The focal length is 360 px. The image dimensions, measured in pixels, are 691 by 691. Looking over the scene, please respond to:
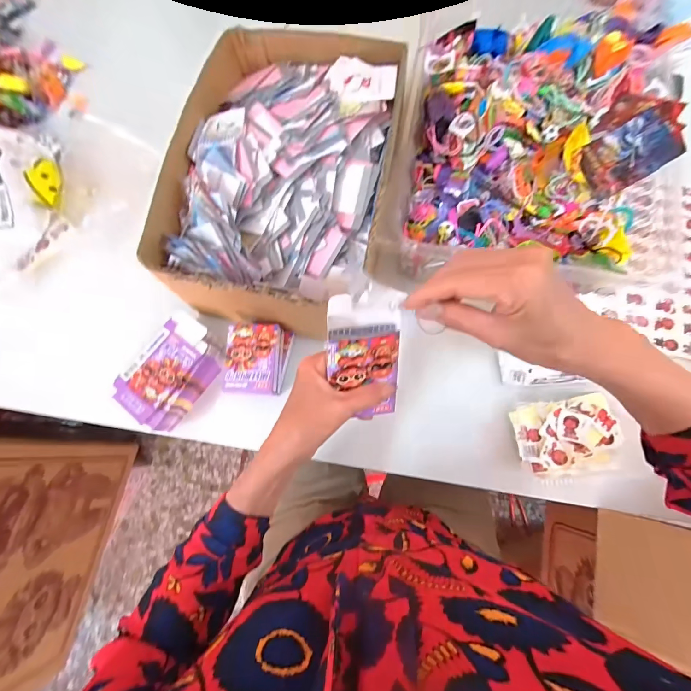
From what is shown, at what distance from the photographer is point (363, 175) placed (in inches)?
18.70

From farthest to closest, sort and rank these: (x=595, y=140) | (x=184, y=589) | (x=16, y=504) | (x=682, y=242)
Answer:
(x=16, y=504)
(x=682, y=242)
(x=595, y=140)
(x=184, y=589)

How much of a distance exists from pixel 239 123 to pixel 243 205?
12.3 centimetres

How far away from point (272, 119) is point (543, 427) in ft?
1.765

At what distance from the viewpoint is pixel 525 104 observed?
18.87 inches

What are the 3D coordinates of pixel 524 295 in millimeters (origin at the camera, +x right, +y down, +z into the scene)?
(107, -30, 213)

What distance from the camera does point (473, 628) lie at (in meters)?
0.248

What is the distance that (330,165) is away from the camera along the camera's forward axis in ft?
1.527

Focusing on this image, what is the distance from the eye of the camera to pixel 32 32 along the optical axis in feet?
2.265

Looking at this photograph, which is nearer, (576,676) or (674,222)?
(576,676)

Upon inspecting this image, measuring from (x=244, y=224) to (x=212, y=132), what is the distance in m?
0.142

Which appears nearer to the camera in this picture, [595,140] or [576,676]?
[576,676]

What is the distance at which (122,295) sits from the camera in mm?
635

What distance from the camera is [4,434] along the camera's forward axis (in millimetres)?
604

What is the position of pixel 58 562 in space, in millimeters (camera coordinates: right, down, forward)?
(-617, 467, 769)

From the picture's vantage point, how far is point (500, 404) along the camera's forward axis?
0.498 metres

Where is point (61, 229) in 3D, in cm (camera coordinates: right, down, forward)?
(-46.7, -19.2, 58.8)

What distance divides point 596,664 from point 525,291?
0.220 metres

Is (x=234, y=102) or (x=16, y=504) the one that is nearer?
(x=234, y=102)

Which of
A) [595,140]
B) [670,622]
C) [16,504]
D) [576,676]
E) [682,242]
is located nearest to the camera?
[576,676]

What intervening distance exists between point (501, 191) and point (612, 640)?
498 millimetres

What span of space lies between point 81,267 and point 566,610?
0.765 m

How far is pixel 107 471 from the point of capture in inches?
34.01
